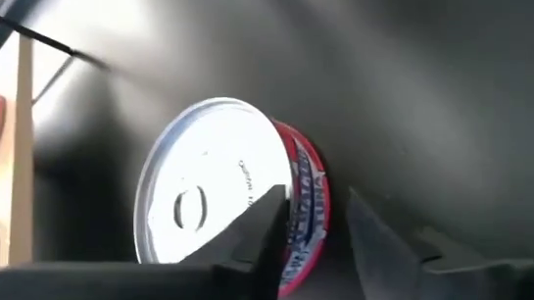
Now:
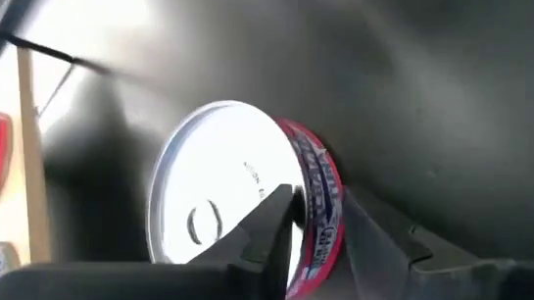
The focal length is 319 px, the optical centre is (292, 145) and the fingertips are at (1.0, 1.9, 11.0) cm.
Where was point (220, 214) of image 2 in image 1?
[206, 200]
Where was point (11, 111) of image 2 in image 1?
[6, 95]
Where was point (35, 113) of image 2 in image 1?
[31, 101]
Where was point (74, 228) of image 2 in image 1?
[59, 219]
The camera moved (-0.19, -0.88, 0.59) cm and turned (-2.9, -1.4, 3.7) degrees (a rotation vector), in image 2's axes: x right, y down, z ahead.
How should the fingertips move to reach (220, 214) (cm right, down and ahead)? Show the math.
In image 1: (206, 200)
Lens distortion: small
With the camera's turn undone = (206, 200) rotated by (2.9, 1.4, -3.7) degrees = (218, 188)
Shift in y = 188 − 214 = -26 px
Pixels from centre = 188 − 145 = 43 px
Depth = (focal length × move down − pixels from centre × move ahead) ÷ shift = (319 × (-0.88) − 43 × 0.59) ÷ (-26) = (-280.72 − 25.37) ÷ (-26) = -306.09 ÷ (-26) = 11.8 cm
Right of the camera = (x − centre x) × depth ÷ focal length = (220 − 292) × 11.8 ÷ 319 = -2.7 cm
Down from the camera = (y − centre y) × depth ÷ focal length = (214 − 145) × 11.8 ÷ 319 = 2.6 cm
Offset = (right, down, depth) − fingertips = (-2.7, 2.6, 11.8) − (1.0, 1.9, 11.0) = (-3.7, 0.7, 0.8) cm
Between the fingers? maybe
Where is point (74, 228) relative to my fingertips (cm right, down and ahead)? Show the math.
In image 1: (59, 219)
Lens distortion: small
With the camera's turn undone = (59, 219) rotated by (2.9, 1.4, -3.7) degrees = (78, 215)
Shift in y = 215 − 228 = -13 px
Pixels from centre = 215 − 145 = 70 px
Depth = (focal length × move down − pixels from centre × move ahead) ÷ shift = (319 × (-0.88) − 70 × 0.59) ÷ (-13) = (-280.72 − 41.3) ÷ (-13) = -322.02 ÷ (-13) = 24.8 cm
Right of the camera ≈ -17.1 cm
Down from the camera ≈ 6.6 cm
Offset = (right, down, depth) − fingertips = (-17.1, 6.6, 24.8) − (1.0, 1.9, 11.0) = (-18.1, 4.7, 13.8) cm
Between the fingers? no
